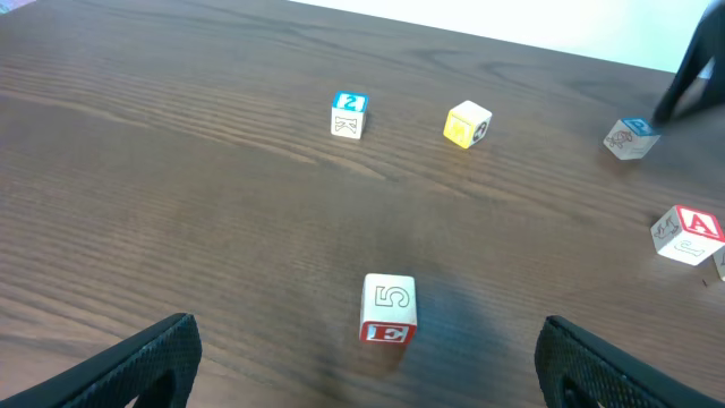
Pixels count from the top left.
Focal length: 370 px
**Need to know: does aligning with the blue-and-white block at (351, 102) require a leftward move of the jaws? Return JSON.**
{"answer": true}

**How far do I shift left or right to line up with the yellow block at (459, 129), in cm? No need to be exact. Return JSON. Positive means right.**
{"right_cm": 9}

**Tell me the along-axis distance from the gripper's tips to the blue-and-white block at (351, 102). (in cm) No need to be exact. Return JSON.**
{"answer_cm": 27}

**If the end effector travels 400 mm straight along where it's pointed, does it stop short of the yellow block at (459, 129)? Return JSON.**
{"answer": false}

